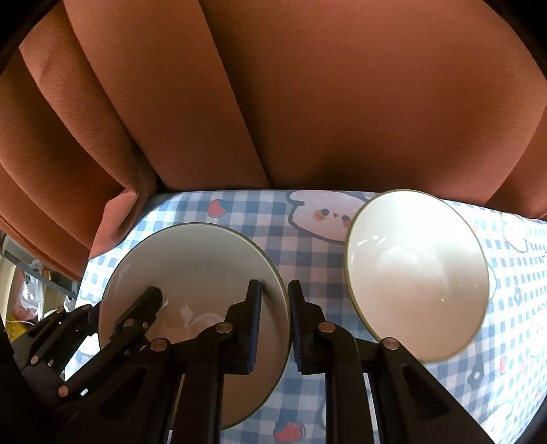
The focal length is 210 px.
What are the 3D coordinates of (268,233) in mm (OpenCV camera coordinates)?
(-3, -1, 210)

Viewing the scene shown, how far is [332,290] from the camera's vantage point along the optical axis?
175mm

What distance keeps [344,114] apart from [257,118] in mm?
72

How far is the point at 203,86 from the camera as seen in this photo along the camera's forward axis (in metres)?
0.12

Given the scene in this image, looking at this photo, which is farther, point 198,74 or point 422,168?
point 422,168

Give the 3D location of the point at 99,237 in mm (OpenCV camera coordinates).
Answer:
(-231, 4, 211)

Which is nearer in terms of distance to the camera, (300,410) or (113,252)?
(300,410)

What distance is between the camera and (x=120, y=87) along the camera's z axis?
0.315ft

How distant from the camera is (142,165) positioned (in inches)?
7.02

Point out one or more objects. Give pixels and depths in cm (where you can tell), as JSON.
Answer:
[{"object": "deeper white bowl", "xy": [417, 273], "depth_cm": 14.6}, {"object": "cloth", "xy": [513, 307]}]

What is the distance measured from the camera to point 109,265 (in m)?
0.21

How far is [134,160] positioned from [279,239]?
0.17 metres

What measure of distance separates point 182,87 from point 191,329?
17.7 cm

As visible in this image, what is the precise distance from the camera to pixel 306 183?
233mm

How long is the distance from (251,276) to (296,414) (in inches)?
4.92

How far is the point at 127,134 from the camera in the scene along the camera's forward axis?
140mm

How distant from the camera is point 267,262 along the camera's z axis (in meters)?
0.11

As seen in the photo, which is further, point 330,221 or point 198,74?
point 330,221
